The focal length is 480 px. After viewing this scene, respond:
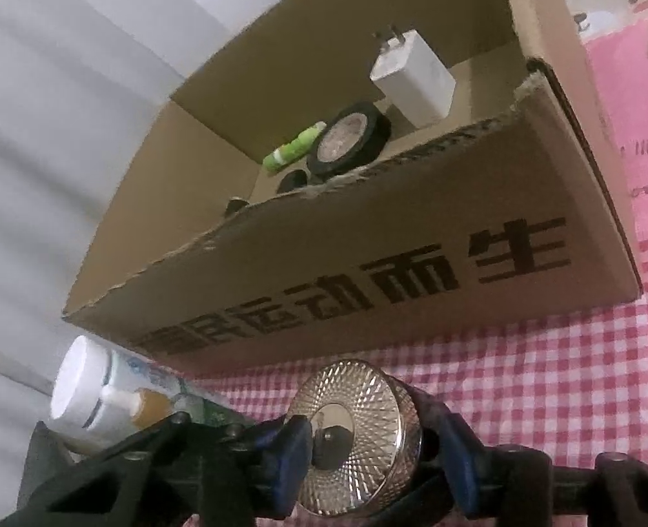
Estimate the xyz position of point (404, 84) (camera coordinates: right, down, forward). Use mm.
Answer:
(45, -107, 274)

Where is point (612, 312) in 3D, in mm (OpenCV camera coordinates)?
(107, 16, 158)

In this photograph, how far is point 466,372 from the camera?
7.49 inches

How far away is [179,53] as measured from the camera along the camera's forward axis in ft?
4.442

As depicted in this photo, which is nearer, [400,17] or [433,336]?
[433,336]

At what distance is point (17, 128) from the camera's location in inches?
41.24

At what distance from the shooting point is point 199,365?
0.969 ft

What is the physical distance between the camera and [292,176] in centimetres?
35.2

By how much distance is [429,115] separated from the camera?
29.0 cm

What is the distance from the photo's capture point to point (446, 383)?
195 mm

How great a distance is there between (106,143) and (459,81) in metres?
1.157

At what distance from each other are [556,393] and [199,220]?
0.295 meters

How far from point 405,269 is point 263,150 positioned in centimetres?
29.0

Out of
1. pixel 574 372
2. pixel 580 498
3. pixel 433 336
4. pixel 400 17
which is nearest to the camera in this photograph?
pixel 580 498

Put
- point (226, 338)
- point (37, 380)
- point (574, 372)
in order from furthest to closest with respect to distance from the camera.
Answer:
1. point (37, 380)
2. point (226, 338)
3. point (574, 372)

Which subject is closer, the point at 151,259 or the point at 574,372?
the point at 574,372

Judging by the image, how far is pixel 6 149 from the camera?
1.027 metres

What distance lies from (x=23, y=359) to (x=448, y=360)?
1116 mm

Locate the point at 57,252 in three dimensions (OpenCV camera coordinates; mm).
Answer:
(-681, -43, 1111)

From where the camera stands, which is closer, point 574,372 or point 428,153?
point 428,153

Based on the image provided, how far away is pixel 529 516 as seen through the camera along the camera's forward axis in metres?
0.063

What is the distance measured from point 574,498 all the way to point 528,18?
107 millimetres

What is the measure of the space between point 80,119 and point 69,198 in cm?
21.6
